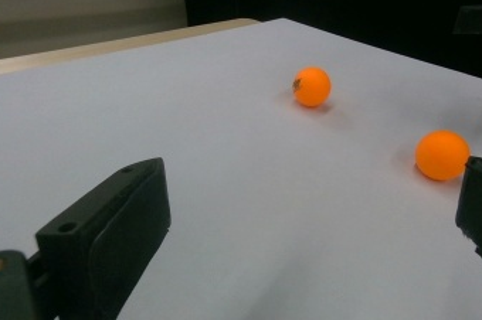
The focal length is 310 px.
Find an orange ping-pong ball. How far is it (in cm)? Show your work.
Pixel: (443, 147)
Endpoints: (443, 130), (443, 180)
Size in pixels = 180 - 130 = 50 px
Real size ≈ 3.9 cm
Depth = focal length * real size / size in pixels = 310 * 3.9 / 50 = 24.2 cm
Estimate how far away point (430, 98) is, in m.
0.384
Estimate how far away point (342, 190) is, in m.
0.229
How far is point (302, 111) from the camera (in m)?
0.319
